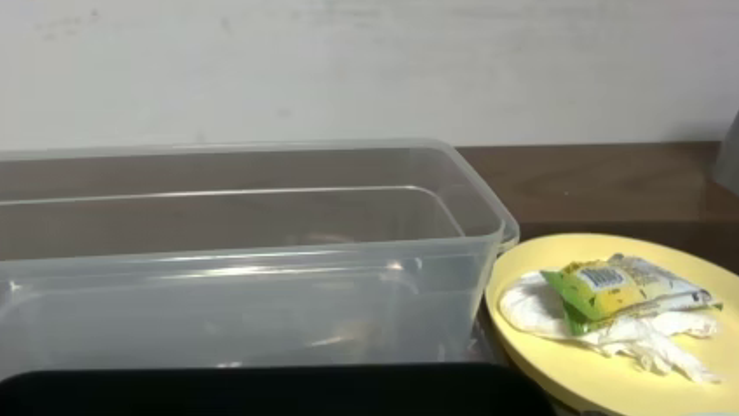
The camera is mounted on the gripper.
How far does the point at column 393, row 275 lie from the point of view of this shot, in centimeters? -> The distance from the camera to the point at column 393, row 275 is 27.1 centimeters.
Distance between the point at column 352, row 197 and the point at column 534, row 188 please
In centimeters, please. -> The distance separating the point at column 352, row 197 and the point at column 534, row 188 is roughly 23.7 centimeters.
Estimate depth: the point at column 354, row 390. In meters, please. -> The point at column 354, row 390 has a depth from the camera of 0.281 meters.
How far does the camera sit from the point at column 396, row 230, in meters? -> Measured from the camera, the point at column 396, row 230 is 0.403 meters away.
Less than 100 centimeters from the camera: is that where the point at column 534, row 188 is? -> yep
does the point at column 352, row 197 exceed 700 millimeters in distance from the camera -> nope
